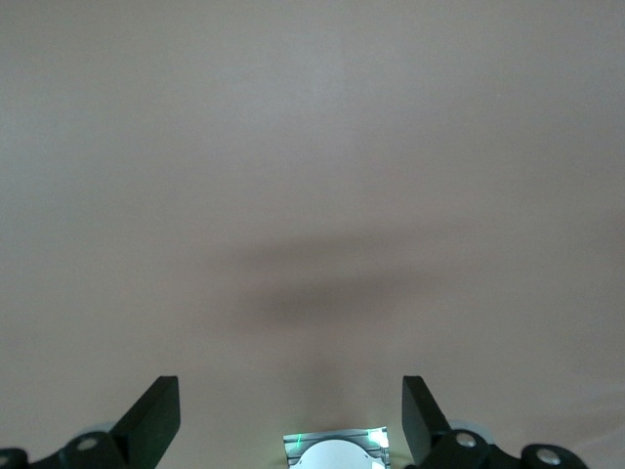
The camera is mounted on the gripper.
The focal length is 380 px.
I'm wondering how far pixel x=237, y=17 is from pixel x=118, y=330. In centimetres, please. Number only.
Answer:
54.6
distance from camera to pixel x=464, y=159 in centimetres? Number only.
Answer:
58.0
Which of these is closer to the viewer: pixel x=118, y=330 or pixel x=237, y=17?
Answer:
pixel x=237, y=17
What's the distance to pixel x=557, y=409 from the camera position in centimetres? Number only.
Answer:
67.7
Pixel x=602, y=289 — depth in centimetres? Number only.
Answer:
62.4
